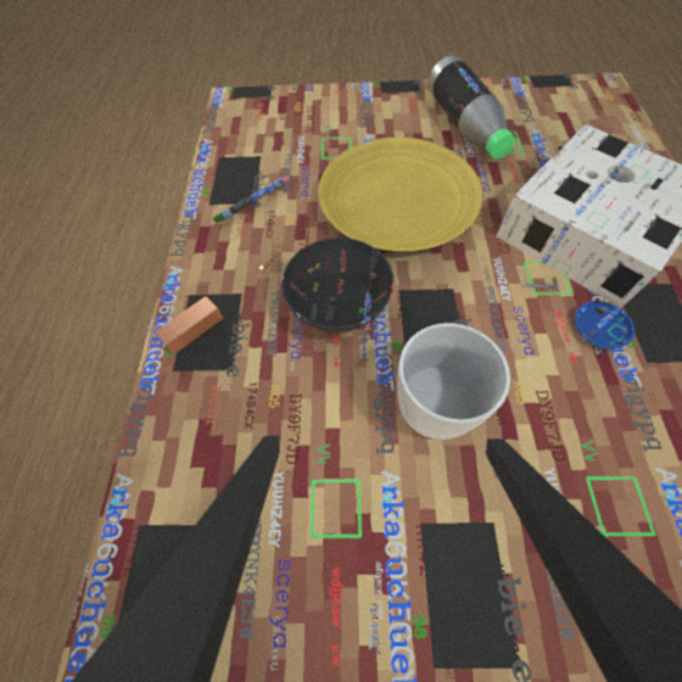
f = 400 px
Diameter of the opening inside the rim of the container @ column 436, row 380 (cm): 7.5
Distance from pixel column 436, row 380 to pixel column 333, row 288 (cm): 13.9
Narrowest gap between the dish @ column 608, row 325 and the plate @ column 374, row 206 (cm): 13.5
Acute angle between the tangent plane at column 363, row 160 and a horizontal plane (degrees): 28
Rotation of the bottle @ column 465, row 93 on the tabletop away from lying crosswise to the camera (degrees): 73
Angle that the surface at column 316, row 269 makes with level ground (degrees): 54
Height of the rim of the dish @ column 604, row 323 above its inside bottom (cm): 0.7
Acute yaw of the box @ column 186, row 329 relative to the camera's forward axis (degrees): 50
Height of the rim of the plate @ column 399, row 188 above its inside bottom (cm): 1.4
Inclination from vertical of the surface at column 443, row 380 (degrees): 90
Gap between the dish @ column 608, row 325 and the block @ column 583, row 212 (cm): 1.1
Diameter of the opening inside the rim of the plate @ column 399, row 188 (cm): 18.2
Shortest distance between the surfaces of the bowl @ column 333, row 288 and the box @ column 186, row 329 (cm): 6.8
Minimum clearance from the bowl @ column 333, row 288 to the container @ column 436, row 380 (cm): 4.6
